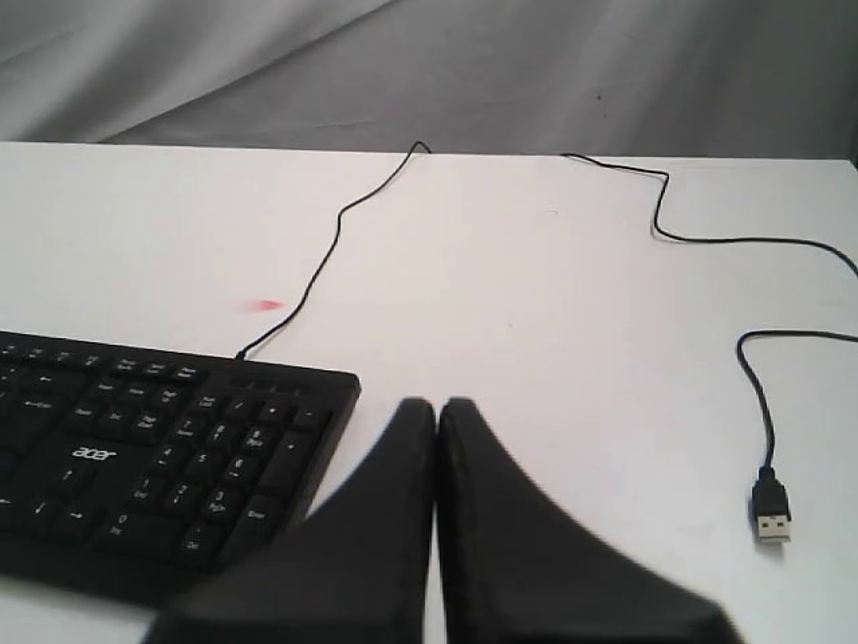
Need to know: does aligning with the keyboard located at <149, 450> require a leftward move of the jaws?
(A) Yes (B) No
(A) Yes
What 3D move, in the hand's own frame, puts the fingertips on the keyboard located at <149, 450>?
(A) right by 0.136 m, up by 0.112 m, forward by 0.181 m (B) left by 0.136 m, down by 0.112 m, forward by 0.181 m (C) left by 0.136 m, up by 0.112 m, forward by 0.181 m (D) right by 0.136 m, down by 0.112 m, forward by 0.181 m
(B) left by 0.136 m, down by 0.112 m, forward by 0.181 m
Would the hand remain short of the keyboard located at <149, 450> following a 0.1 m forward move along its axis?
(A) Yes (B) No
(A) Yes
